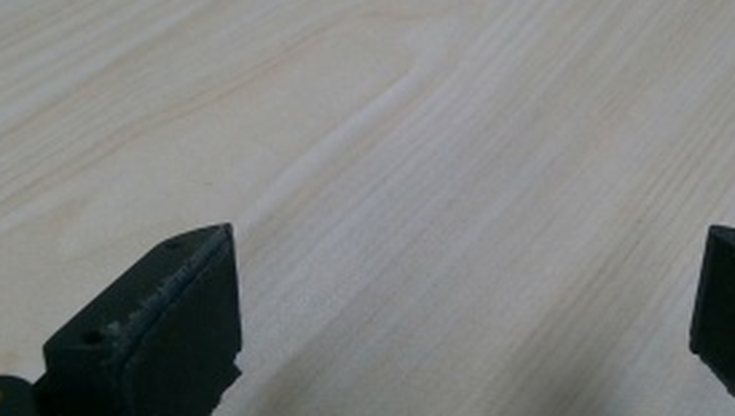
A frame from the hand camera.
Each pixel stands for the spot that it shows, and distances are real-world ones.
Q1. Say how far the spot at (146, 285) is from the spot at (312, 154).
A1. 7.4 centimeters

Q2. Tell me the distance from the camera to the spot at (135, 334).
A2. 6.8 centimeters

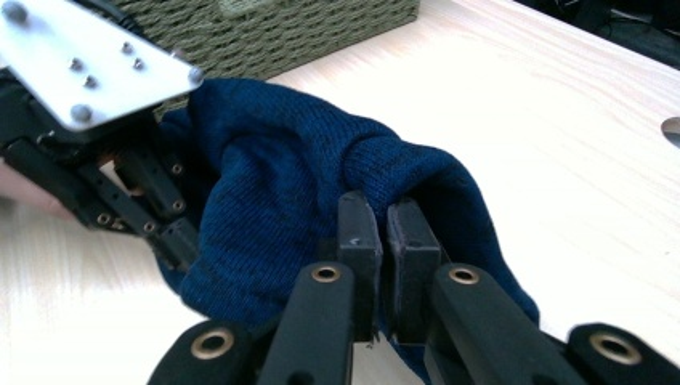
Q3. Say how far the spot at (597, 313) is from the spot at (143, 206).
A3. 27.1 centimeters

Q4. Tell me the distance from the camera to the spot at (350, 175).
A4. 11.0 centimeters

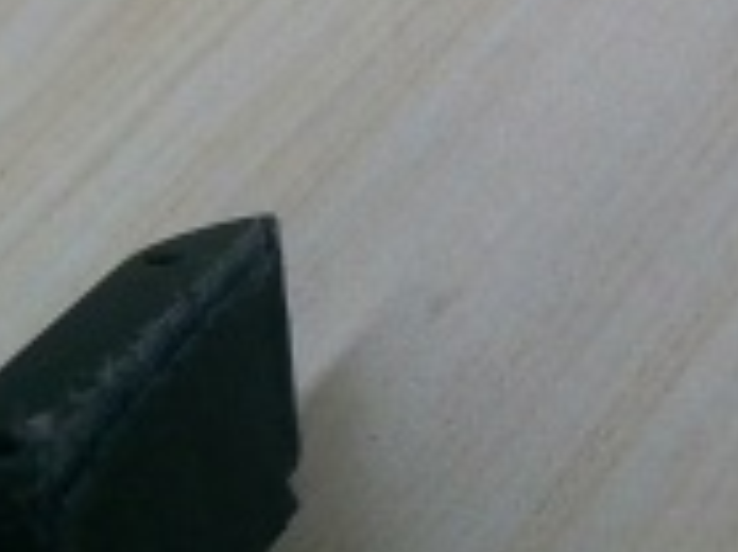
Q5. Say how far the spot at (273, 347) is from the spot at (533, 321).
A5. 3.1 centimeters

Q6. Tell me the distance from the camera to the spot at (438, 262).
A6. 11.4 centimeters

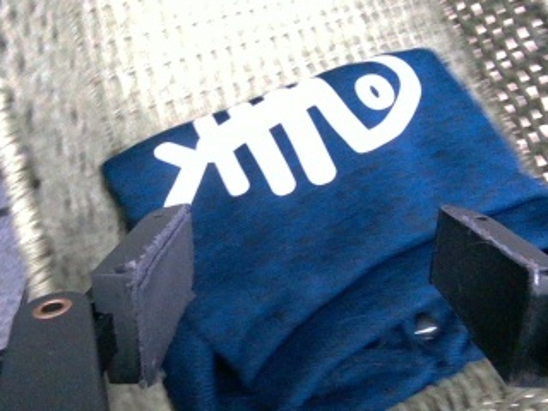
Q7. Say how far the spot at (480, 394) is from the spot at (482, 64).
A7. 21.5 centimeters

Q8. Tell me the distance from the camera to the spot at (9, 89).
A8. 11.7 centimeters

